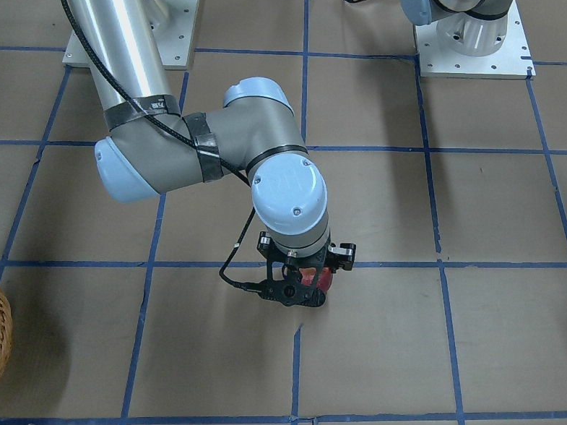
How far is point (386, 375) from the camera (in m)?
0.770
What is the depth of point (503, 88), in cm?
107.9
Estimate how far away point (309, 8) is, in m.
1.158
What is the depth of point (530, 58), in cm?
110.9
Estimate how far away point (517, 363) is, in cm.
79.1
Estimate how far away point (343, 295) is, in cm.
83.1
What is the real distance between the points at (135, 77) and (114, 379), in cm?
46.7
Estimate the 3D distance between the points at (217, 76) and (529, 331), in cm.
76.4
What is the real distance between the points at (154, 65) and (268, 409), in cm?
50.4
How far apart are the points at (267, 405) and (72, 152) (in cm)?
58.8
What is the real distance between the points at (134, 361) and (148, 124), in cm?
41.7
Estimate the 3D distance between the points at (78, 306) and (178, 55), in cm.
53.8
